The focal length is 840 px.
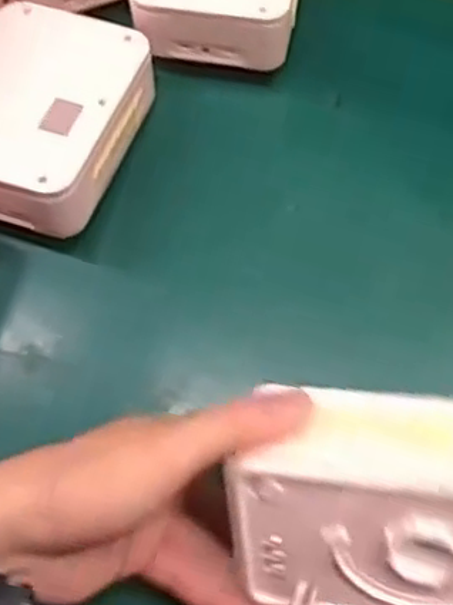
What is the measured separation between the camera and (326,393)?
35.2cm

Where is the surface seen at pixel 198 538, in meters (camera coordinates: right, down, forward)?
(-0.012, 0.108, 0.407)

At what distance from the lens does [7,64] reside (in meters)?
0.484

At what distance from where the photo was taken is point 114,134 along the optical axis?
0.479 metres

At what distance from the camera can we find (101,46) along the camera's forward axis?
48.8 centimetres

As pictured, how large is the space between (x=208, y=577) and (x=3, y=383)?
165mm

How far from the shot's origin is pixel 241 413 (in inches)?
13.77

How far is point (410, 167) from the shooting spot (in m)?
0.507

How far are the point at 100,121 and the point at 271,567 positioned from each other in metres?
0.249

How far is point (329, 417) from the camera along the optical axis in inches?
13.76

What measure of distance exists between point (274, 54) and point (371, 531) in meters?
0.285

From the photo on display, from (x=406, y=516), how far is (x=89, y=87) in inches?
11.33

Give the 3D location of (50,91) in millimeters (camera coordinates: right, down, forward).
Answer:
(-100, -121, 475)

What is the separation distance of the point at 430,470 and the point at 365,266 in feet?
0.629

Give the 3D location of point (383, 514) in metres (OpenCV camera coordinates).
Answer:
(0.065, 0.086, 0.353)

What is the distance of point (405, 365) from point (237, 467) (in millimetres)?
183

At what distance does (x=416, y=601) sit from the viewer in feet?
1.217

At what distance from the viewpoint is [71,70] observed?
0.480m
